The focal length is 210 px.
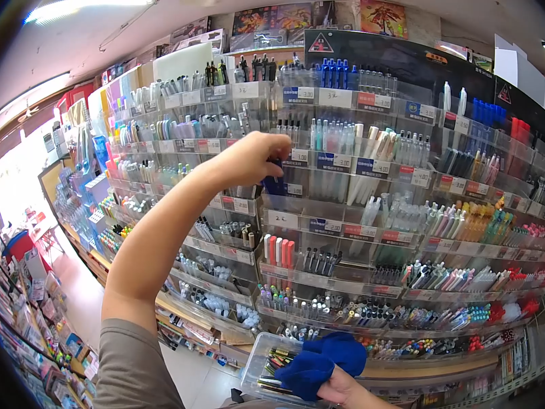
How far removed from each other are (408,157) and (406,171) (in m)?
0.023

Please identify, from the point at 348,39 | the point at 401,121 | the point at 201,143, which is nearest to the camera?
the point at 348,39

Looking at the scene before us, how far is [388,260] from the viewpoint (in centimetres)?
36.9

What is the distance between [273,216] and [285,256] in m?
0.078

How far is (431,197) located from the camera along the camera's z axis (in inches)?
11.68

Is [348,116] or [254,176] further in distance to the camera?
[348,116]

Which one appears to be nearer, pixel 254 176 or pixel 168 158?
pixel 254 176

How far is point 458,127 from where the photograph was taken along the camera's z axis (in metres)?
0.233

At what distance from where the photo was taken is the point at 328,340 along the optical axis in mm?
374

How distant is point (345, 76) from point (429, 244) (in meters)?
0.321

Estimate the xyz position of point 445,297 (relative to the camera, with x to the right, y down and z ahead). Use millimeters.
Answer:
(340, 188, 279)

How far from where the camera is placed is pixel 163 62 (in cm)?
43.5

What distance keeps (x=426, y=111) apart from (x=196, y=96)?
0.445 m

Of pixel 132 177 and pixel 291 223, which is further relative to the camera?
pixel 132 177

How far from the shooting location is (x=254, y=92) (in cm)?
34.4

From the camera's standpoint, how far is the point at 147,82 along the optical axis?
1.595ft

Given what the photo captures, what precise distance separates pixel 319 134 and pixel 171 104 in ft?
1.177

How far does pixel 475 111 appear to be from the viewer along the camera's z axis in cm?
21.3

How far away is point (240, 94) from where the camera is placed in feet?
1.166

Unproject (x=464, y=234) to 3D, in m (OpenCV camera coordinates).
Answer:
(0.334, 0.054, 0.250)

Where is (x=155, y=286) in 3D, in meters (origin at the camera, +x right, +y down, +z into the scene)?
(-0.150, 0.103, 0.221)

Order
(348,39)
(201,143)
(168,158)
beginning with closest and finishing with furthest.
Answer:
(348,39) < (201,143) < (168,158)

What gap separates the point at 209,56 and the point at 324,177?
411 millimetres
